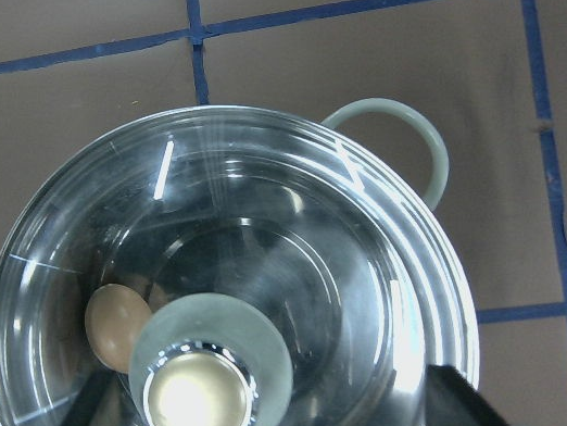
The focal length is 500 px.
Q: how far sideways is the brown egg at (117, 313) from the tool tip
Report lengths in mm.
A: left: 84
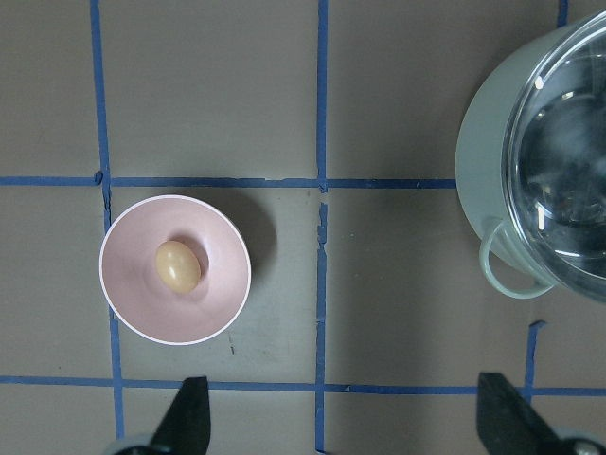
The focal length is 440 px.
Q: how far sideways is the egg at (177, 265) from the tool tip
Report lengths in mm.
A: left: 146
